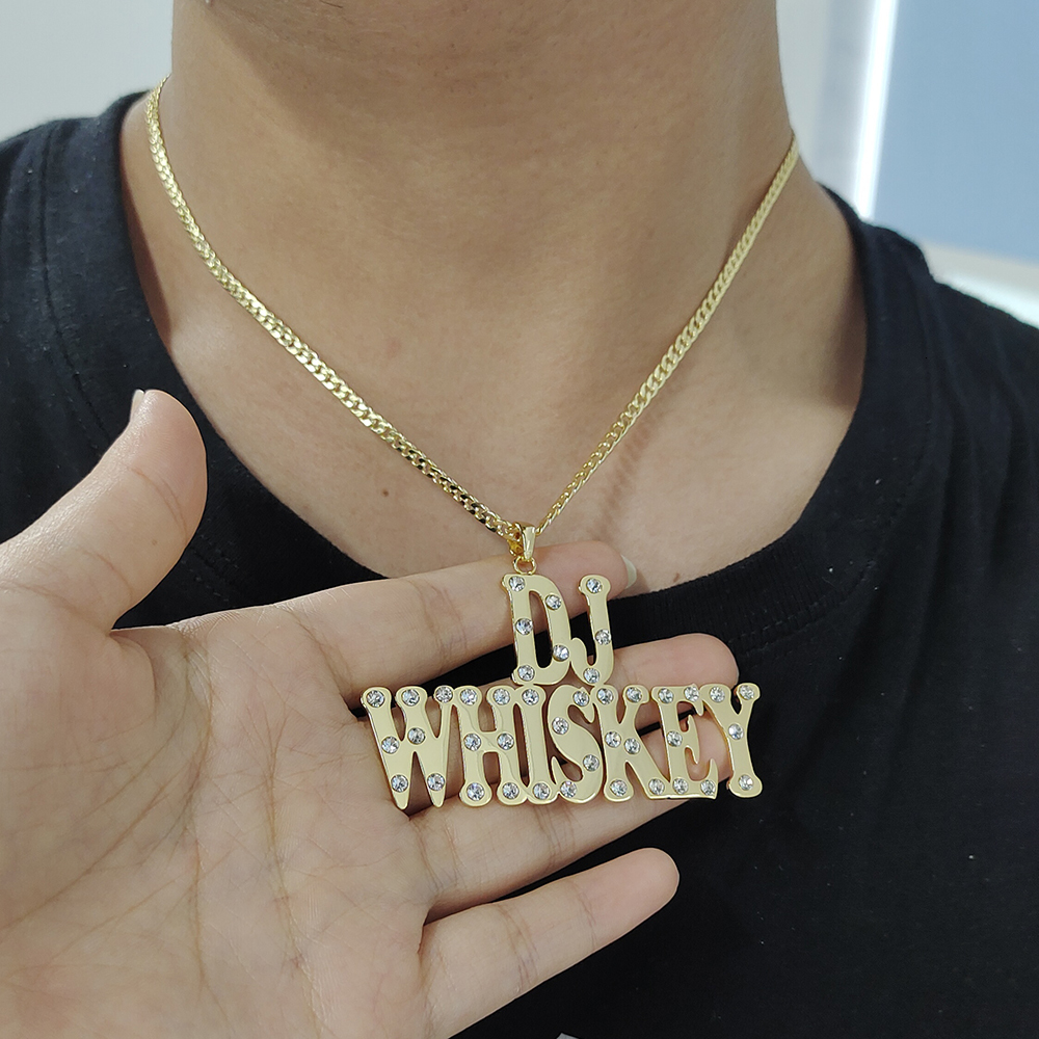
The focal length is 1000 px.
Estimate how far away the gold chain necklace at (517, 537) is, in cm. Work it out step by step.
Edges: (159, 89), (750, 797)
Actual size ≈ 22.8 cm
Size in the image = √((750 - 159)² + (797 - 89)²) = 922 px
Depth = focal length × actual size / size in the image = 1000 × 22.8 / 922 = 24.7 cm
